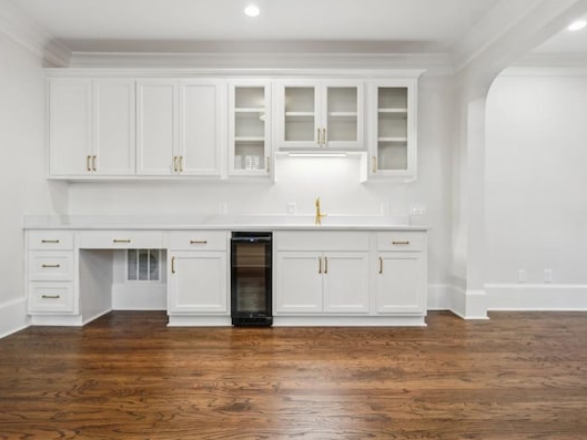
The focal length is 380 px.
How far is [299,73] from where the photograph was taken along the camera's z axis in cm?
366

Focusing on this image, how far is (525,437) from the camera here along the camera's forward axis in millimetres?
1764

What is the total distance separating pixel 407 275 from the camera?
3.42 m

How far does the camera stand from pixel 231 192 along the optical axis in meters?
4.03

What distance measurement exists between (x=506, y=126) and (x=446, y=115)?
655 mm

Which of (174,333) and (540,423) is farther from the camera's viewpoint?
(174,333)

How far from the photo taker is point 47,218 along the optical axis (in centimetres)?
362

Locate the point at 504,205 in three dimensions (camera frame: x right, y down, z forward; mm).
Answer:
(2275, -156, 4043)

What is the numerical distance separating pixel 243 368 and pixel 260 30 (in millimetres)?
2902

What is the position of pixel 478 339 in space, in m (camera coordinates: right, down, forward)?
(1.52, 0.98, 3.09)

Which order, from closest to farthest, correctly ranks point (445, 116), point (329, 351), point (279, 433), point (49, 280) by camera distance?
point (279, 433) < point (329, 351) < point (49, 280) < point (445, 116)

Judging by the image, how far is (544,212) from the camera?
13.3ft

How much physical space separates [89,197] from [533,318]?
15.4ft

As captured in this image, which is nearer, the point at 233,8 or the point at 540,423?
the point at 540,423

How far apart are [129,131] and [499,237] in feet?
13.1

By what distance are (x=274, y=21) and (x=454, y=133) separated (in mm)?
2174

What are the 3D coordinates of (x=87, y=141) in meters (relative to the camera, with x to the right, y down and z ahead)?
(-2.00, -0.77, 3.65)

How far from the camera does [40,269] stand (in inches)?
133

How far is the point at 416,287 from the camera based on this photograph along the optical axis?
3420 millimetres

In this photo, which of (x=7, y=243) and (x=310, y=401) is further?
(x=7, y=243)

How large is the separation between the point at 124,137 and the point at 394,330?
3111 millimetres

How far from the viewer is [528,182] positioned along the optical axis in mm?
4038

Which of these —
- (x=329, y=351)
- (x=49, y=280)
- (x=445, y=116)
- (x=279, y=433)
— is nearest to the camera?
(x=279, y=433)
